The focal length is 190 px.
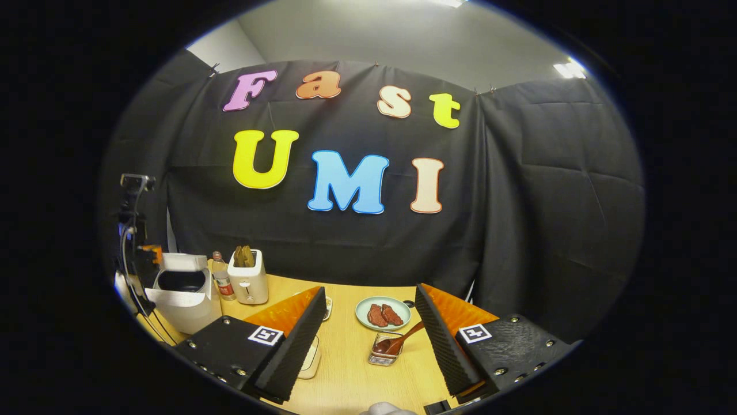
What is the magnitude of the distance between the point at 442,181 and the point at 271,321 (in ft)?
3.12

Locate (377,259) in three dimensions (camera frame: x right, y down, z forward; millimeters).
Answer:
(39, 262, 884)

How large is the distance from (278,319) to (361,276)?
0.85 metres

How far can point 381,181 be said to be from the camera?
0.85m

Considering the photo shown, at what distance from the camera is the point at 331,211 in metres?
0.83

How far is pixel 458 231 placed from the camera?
929 mm

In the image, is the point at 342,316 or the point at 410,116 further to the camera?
the point at 410,116

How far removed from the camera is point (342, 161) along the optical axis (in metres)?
0.81

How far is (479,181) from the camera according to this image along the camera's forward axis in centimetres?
90.6

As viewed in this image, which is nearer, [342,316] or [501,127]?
[342,316]

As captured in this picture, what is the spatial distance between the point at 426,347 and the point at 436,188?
0.79 m

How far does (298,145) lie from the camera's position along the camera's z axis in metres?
0.76

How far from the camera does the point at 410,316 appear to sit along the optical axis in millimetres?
542

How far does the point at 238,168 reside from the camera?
712 millimetres

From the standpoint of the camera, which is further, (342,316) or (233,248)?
(233,248)

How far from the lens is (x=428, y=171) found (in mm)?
873

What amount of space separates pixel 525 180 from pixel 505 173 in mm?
144

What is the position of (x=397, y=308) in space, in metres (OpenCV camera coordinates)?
(0.103, 0.408, 0.607)

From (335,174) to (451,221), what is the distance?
642 millimetres

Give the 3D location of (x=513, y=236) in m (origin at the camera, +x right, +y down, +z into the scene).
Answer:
(0.681, 0.134, 0.678)

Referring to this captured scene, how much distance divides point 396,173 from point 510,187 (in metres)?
0.60
